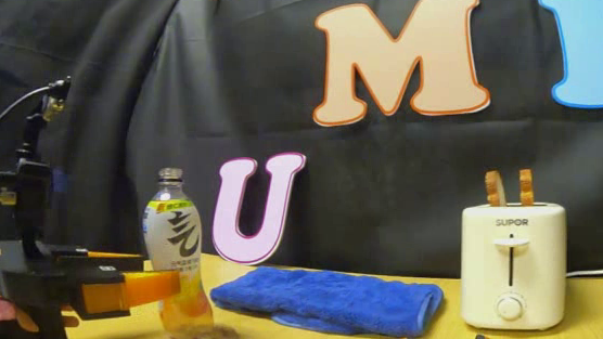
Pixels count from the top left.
When you look at this photo, can you tell me which of the two, the surface at x=358, y=179 or the surface at x=587, y=179, is positioned farther away from the camera that took it?
The surface at x=358, y=179.
From this vantage point, how far off is the surface at x=562, y=94?
18.6 inches.
Estimate the distance from the camera to the surface at x=474, y=166.
23.6 inches.
I want the one farther from the camera, the surface at x=586, y=49 or the surface at x=405, y=125.
The surface at x=405, y=125.
The surface at x=562, y=94 and the surface at x=586, y=49: distance?
4.7 inches.
